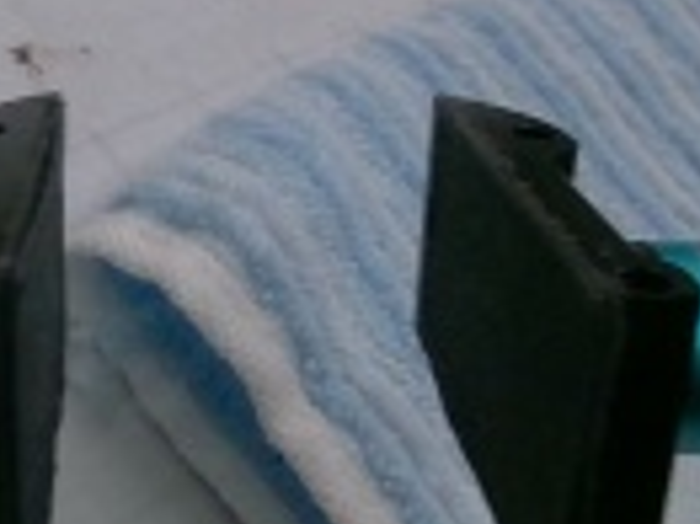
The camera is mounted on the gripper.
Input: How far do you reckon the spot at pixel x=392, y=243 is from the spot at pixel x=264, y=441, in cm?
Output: Around 3.8 cm.
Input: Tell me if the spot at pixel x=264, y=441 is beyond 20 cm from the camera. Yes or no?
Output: No
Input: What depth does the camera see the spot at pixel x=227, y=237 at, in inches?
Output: Looks like 5.7 in.
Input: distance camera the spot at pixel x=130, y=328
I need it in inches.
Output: 5.5 in.
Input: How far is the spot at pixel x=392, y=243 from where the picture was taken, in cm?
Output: It's roughly 16.7 cm from the lens.
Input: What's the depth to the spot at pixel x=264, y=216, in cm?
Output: The depth is 14.9 cm.
